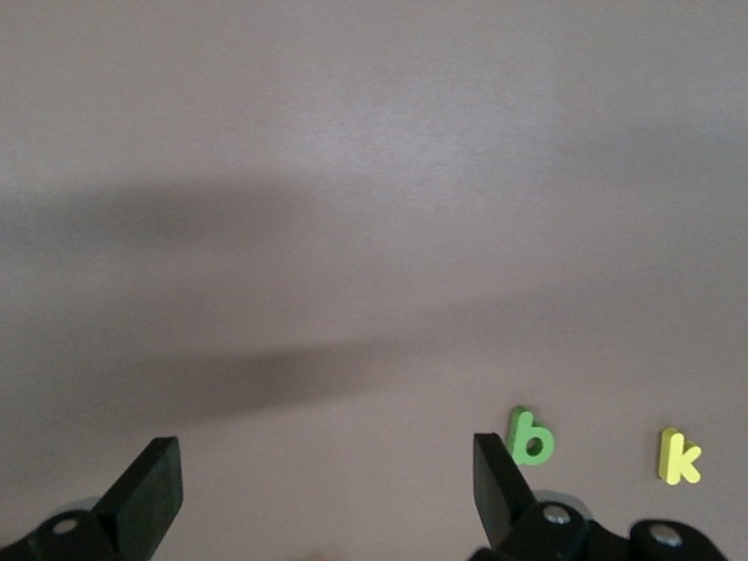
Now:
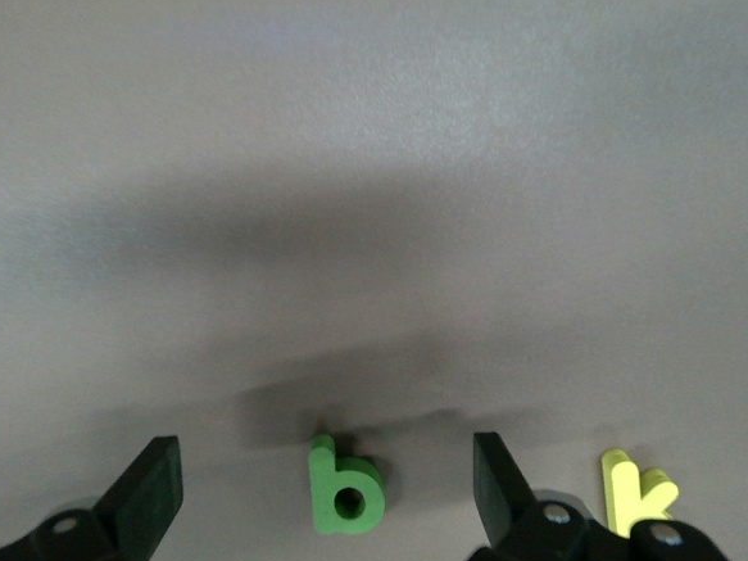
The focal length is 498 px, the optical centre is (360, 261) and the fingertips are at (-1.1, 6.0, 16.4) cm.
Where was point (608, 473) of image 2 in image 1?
[667, 439]
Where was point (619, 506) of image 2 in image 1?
[670, 460]
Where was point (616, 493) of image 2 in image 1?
[670, 451]
